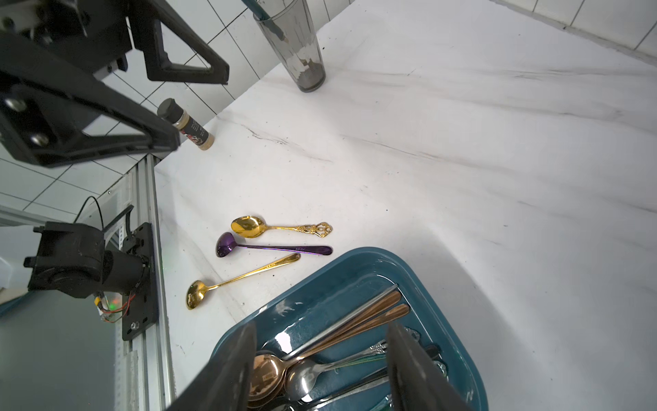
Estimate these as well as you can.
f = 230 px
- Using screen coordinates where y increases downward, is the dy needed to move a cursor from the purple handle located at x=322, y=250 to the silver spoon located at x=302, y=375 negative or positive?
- Positive
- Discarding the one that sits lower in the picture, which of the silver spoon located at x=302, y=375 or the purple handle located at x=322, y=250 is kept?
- The purple handle
